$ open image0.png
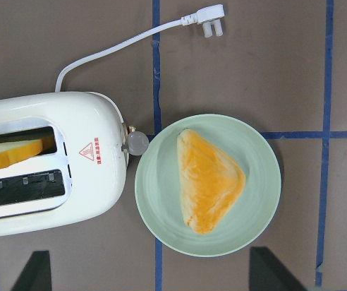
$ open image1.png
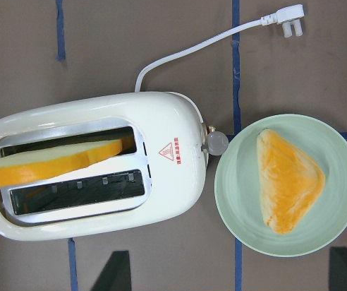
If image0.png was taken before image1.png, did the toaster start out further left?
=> yes
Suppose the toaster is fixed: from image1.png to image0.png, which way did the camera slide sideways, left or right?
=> right
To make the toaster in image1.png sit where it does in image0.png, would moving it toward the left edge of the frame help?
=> yes
